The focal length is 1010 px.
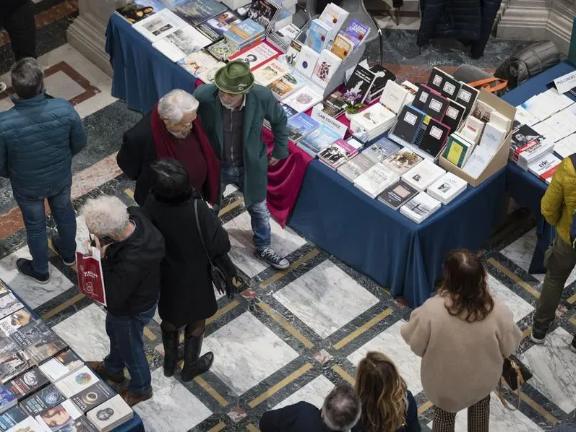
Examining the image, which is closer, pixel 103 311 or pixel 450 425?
pixel 450 425

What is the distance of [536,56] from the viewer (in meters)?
7.75

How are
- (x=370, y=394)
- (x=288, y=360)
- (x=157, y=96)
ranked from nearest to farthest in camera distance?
(x=370, y=394), (x=288, y=360), (x=157, y=96)

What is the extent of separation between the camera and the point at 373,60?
8.88 metres

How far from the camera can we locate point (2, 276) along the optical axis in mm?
6906

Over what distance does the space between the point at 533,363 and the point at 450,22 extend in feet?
11.4

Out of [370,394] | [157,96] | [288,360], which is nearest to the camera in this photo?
[370,394]

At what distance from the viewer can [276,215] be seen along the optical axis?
732 centimetres

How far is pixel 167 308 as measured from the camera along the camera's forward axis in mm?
5642

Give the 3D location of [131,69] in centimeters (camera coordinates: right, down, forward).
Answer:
(-124, -116, 801)

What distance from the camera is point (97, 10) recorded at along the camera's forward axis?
8453 mm

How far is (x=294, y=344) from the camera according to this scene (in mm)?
6595

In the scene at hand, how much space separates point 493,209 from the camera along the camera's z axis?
7.00 m

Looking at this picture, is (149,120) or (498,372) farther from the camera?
(149,120)

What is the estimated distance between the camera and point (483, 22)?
28.6ft

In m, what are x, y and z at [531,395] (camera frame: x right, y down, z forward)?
(1.53, 1.13, 6.36)

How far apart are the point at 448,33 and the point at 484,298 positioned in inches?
182

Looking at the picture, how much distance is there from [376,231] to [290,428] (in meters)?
2.46

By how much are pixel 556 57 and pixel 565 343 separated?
2.39 meters

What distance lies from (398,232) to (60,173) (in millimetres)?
2173

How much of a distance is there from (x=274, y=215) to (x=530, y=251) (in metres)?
1.87

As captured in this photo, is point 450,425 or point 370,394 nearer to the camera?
point 370,394

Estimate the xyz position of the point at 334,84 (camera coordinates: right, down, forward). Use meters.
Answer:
(0.34, -0.96, 7.37)
